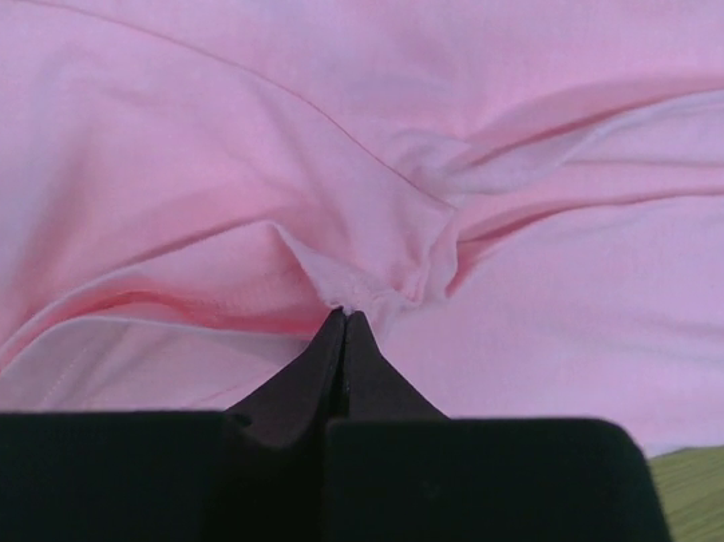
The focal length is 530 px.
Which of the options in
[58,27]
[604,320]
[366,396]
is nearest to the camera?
[366,396]

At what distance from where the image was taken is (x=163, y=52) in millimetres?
164

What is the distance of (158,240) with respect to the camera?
17.2 centimetres

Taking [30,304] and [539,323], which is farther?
[539,323]

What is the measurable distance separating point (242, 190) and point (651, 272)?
0.539 feet

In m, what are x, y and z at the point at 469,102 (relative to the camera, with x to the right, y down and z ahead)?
(0.038, -0.060, 0.183)

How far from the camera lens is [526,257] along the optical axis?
0.199 m

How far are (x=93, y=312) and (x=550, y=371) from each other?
0.558 ft

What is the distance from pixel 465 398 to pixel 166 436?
0.185 m

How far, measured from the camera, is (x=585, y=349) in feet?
0.692

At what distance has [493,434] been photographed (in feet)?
0.107

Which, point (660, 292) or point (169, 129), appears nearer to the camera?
point (169, 129)

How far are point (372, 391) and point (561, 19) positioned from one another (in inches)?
6.27

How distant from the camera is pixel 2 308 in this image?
16.7cm

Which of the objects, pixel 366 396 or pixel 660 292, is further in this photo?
pixel 660 292

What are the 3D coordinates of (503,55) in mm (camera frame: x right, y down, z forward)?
(50, -76, 181)

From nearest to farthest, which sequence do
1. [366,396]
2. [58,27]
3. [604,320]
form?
[366,396] < [58,27] < [604,320]

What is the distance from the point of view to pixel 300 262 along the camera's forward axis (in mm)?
173

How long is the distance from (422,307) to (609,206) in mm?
85

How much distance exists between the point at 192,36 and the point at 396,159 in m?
0.077

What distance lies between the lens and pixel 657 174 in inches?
8.03

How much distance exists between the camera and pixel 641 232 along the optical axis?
0.208 m

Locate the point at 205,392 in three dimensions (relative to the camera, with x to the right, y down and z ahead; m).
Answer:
(-0.057, 0.044, 0.191)
